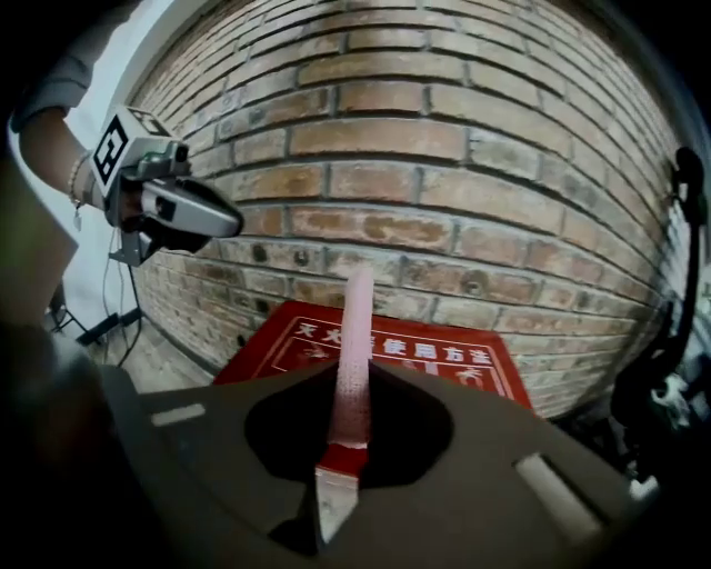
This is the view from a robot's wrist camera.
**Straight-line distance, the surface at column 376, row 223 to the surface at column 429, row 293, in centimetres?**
13.1

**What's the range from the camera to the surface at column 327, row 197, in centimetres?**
21.9

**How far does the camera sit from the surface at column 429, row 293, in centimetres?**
24.2

